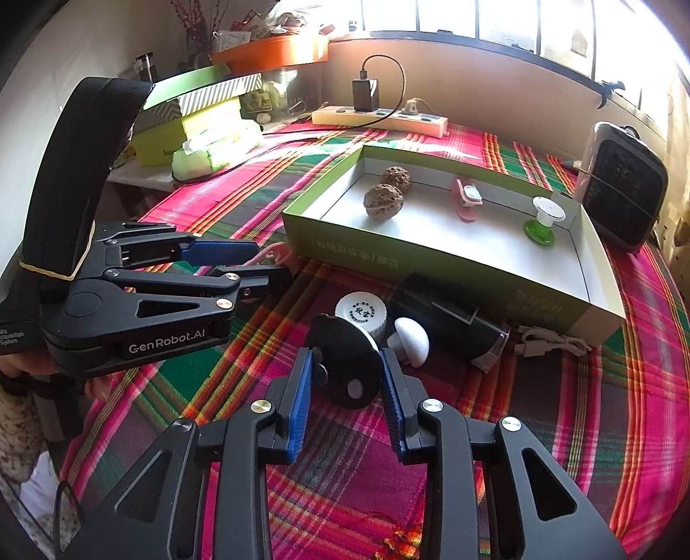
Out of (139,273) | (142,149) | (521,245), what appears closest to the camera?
(139,273)

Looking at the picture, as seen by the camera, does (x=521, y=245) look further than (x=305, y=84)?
No

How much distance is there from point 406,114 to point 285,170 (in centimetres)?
26.6

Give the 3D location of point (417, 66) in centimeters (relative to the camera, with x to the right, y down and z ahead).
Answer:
(16.9, -50.6, 42.5)

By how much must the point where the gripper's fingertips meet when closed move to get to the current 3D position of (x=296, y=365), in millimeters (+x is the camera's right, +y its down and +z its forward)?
(-20, -6, -27)

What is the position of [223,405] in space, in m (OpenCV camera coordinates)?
(-0.063, 0.062, 0.122)

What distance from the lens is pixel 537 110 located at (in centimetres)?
35.1

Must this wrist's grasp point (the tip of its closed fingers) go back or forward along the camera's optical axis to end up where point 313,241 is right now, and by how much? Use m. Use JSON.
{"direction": "forward", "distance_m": 0.042}

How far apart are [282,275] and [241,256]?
0.136ft

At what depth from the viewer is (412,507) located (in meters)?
0.08

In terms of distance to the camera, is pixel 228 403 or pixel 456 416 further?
pixel 228 403

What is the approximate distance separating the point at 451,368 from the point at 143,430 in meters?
0.18

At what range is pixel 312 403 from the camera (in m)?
0.12

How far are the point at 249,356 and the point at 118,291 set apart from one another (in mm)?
82

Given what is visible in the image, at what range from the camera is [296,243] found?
0.18 m

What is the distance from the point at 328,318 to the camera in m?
0.12

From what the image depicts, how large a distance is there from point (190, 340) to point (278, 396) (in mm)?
39

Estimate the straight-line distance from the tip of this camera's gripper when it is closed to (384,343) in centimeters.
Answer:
2.2

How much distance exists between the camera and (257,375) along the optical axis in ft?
0.43

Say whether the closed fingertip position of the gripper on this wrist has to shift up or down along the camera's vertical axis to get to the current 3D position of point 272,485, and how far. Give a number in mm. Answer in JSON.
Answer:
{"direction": "down", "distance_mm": 54}

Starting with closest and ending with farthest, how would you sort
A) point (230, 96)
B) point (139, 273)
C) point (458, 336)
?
1. point (139, 273)
2. point (458, 336)
3. point (230, 96)

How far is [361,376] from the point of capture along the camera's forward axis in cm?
10.6

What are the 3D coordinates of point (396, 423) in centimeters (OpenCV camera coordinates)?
(1.7, 4.2, 7.5)

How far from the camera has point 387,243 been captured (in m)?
0.14

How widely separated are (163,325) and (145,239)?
88mm

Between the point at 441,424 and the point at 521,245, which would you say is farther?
the point at 521,245

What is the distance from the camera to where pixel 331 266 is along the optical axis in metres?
0.18
